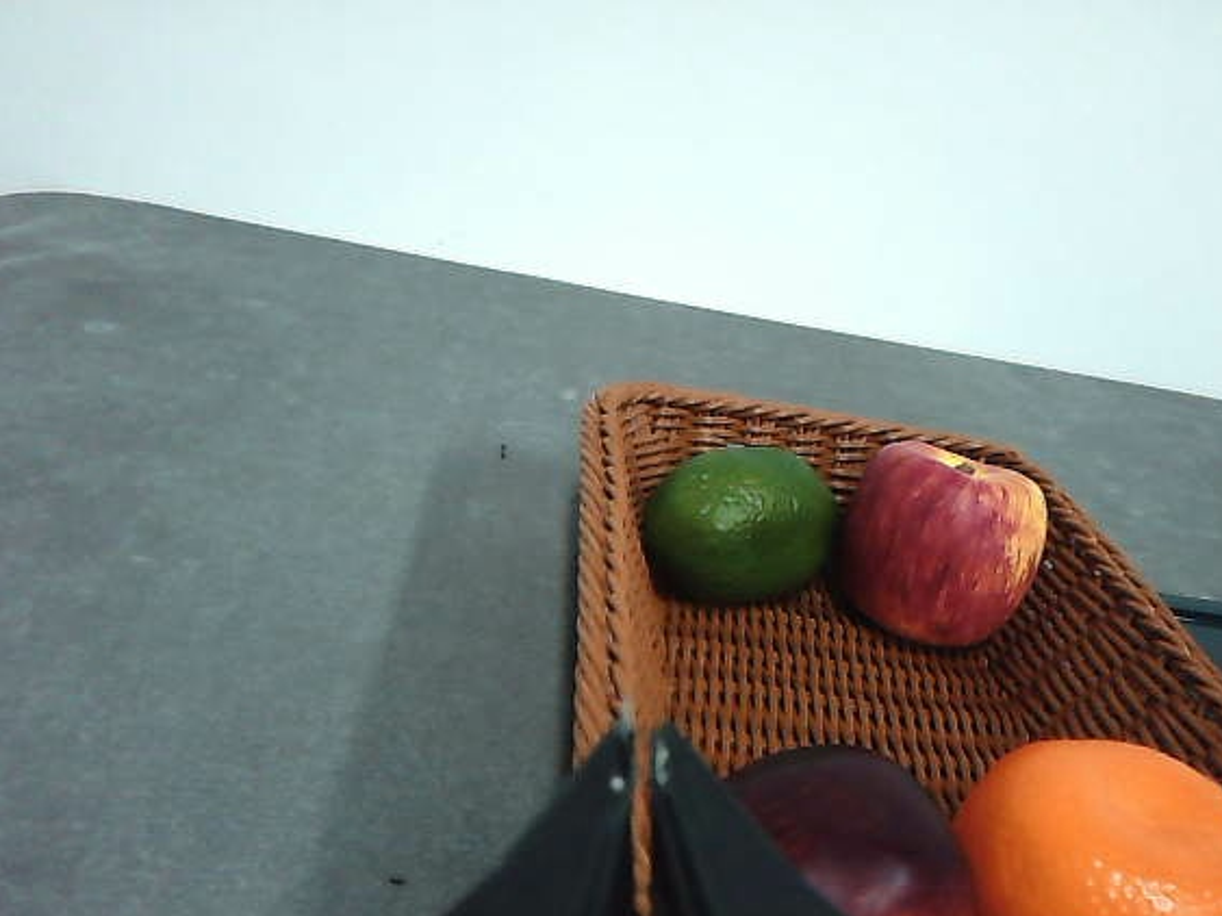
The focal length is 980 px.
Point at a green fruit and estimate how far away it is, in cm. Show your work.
Position in the image: (741, 519)
Edges: (739, 448), (739, 602)
Size in pixels = 602 - 448 = 154 px
Actual size ≈ 5.6 cm
Distance from the camera = focal length * actual size / size in pixels = 980 * 5.6 / 154 = 35.6 cm
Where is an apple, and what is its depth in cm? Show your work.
Position in the image: (943, 541)
Edges: (846, 516), (1033, 578)
Size in pixels = sqrt((1033 - 846)^2 + (578 - 516)^2) = 197 px
Actual size ≈ 6.9 cm
Distance from the camera = focal length * actual size / size in pixels = 980 * 6.9 / 197 = 34.3 cm
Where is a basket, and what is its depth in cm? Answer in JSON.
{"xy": [1092, 660], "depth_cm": 33.6}
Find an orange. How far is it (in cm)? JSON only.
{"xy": [1140, 901], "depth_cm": 20.9}
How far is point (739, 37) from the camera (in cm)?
63.9
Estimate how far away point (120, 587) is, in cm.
33.2
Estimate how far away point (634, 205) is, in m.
0.69
